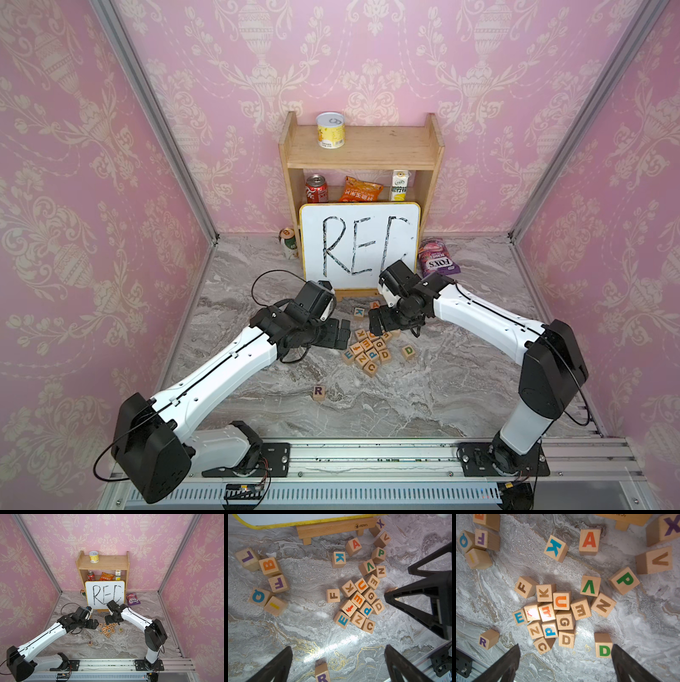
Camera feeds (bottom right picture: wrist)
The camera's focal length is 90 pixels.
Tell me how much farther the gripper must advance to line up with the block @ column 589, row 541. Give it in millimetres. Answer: 100 mm ahead.
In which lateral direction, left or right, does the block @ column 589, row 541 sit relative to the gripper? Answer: Right, that's it.
